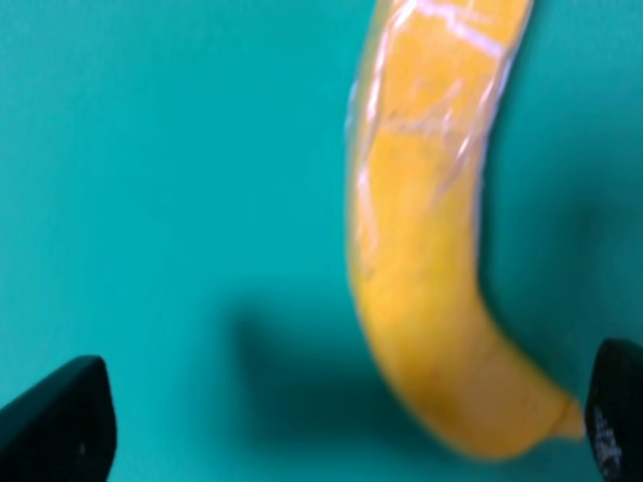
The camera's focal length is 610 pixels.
Q: For this image, determine the depth of the spot at 295,446.
A: 18.0 centimetres
Q: From where this photo was taken, how far away is the spot at 349,30?
A: 15.0 centimetres
Q: Can you tell how far the spot at 204,166 is from the camera?
A: 15.8 centimetres
